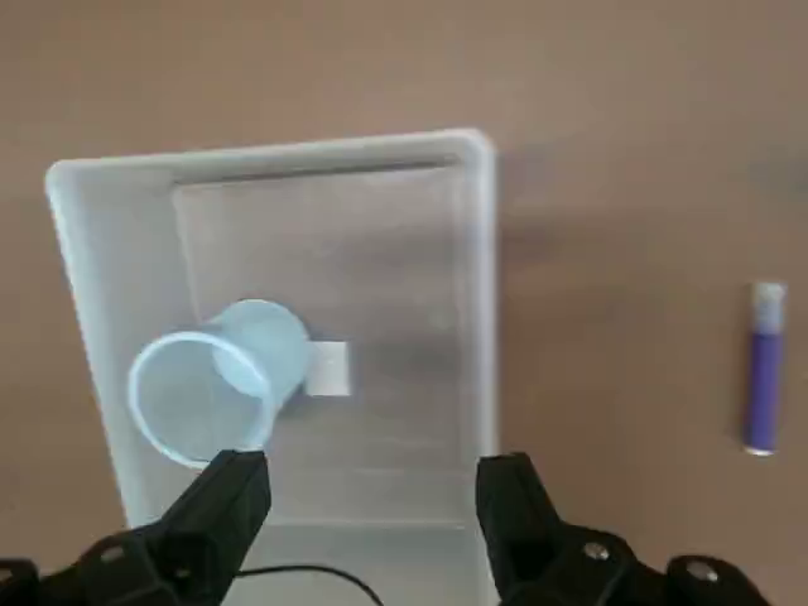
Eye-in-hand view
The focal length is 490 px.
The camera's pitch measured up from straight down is 15°.
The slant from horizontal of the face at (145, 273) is 85°.
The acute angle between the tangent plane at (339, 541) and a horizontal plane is 76°.
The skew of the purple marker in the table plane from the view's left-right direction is 84°.
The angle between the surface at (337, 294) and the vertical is 90°.
